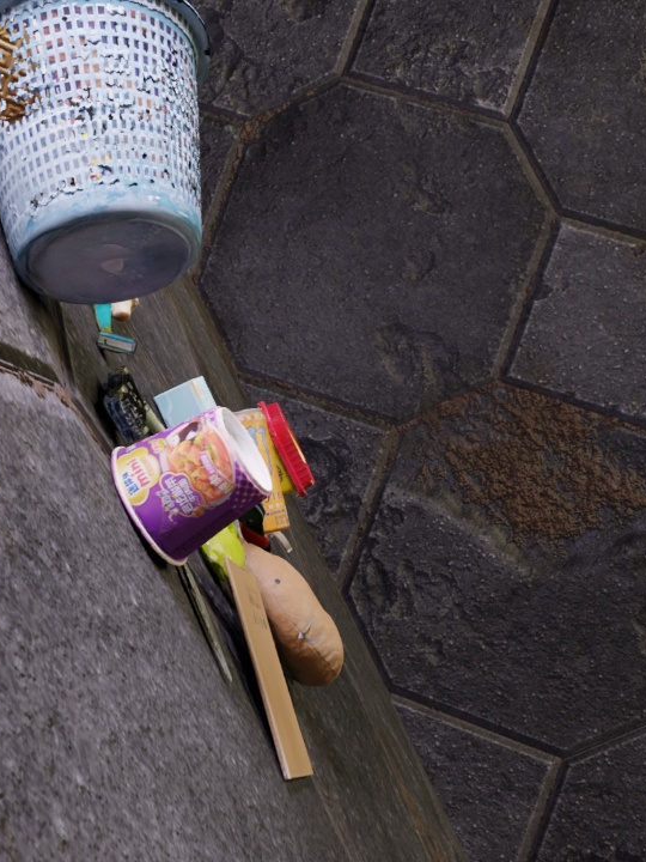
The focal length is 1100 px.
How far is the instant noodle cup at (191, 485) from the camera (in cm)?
89.1
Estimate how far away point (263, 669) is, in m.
1.057
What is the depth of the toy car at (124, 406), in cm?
97.4
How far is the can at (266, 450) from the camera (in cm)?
129.2
